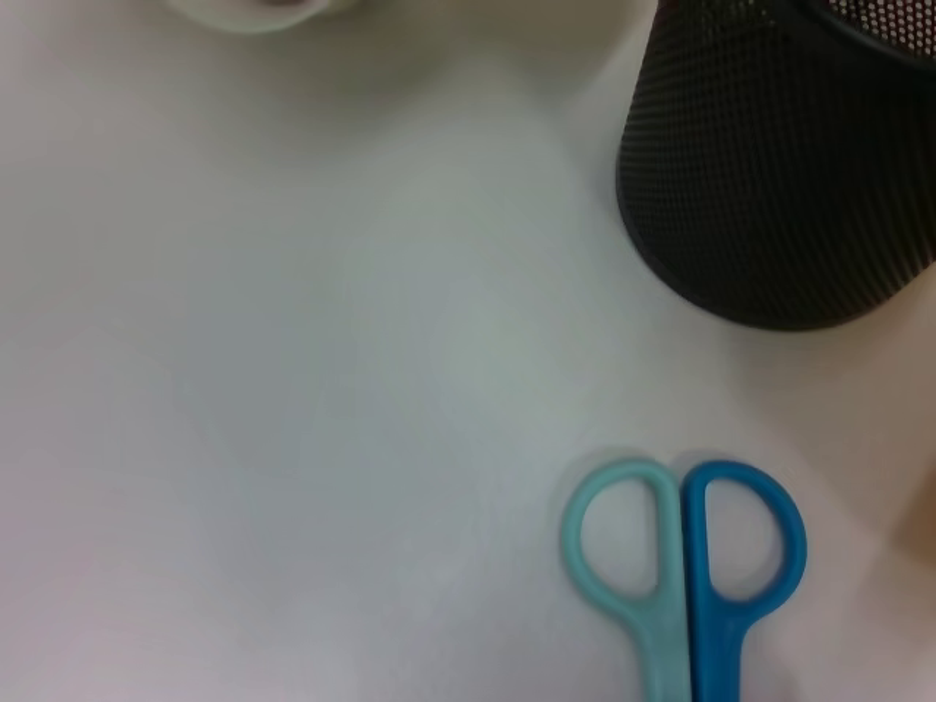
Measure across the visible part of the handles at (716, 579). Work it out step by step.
Actual span ≈ 4.9 cm
Edge pixels: (571, 579), (800, 579)
Apparent span = 800 − 571 = 229 px
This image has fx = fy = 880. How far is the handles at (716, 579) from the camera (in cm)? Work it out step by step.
Depth = focal length × actual span / apparent span = 880 × 4.9 / 229 = 18.8 cm
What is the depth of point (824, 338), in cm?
20.9
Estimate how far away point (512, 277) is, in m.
0.21
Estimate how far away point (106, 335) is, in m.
0.21
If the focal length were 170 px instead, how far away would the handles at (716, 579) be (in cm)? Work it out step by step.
Depth = focal length × actual span / apparent span = 170 × 4.9 / 229 = 3.6 cm
